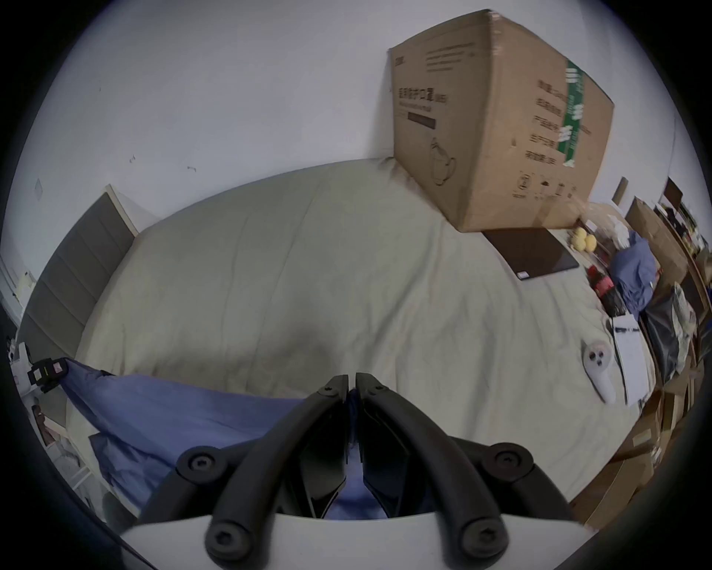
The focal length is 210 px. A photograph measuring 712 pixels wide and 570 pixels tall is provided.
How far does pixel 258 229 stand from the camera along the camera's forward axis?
45.5 centimetres

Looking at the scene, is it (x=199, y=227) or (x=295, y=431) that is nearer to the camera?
(x=295, y=431)

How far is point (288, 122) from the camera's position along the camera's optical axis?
2.120 ft

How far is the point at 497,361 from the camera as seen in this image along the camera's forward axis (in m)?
0.25

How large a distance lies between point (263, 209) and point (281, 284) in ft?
0.93

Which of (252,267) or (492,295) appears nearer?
(492,295)

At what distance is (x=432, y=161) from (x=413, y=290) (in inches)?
14.70

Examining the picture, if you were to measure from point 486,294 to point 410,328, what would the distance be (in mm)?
159

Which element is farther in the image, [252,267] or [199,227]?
[199,227]

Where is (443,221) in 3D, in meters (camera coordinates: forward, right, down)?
(0.453, 0.204, -0.149)

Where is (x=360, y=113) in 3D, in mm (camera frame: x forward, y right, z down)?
(668, 17, -694)

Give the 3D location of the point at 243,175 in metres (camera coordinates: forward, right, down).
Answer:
(0.740, -0.478, -0.468)

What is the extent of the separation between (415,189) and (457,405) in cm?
54.3

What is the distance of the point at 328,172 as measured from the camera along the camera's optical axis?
641 mm

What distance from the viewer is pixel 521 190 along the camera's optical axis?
0.35 meters

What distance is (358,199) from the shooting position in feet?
1.69

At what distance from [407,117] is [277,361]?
0.75 m

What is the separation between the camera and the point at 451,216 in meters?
0.44

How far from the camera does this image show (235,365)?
0.857ft

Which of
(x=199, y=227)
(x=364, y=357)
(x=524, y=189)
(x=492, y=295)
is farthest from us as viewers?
(x=199, y=227)

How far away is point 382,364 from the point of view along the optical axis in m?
0.26

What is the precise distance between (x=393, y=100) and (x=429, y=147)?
1.181 feet

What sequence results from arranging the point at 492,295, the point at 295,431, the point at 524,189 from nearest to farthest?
the point at 295,431, the point at 492,295, the point at 524,189
